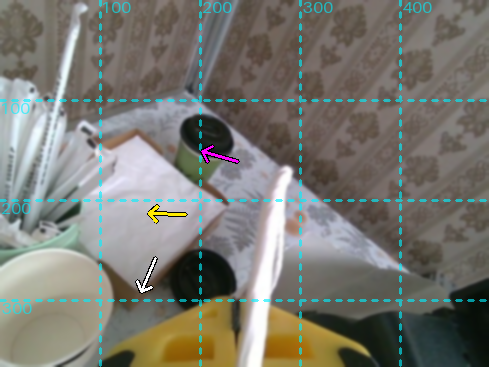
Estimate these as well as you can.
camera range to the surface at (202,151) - 48.4 centimeters
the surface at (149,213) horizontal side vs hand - left
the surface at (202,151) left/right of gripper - left
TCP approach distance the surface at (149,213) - 32.9 centimeters
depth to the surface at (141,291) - 37.5 centimeters
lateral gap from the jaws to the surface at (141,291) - left: 10.7 centimeters
